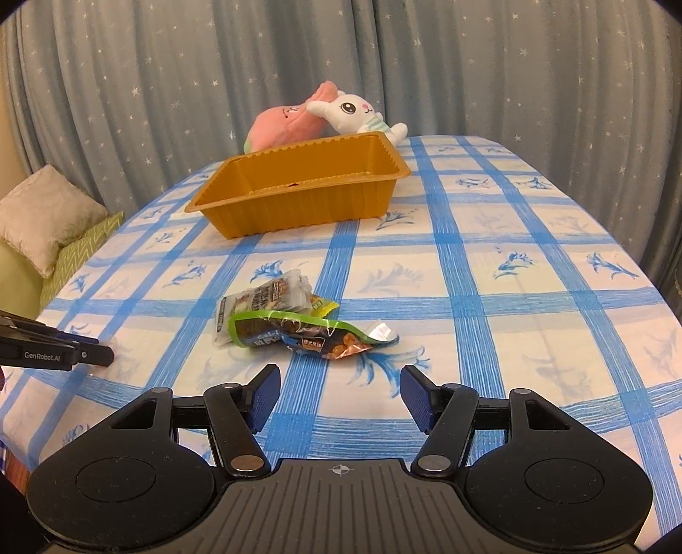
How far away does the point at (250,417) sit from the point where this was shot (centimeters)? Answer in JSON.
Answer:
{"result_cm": 8.8}
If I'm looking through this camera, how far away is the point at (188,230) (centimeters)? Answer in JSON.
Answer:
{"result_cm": 45.3}
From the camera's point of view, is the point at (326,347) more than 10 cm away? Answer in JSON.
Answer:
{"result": true}
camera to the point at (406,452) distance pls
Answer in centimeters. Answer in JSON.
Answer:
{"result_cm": 15.8}
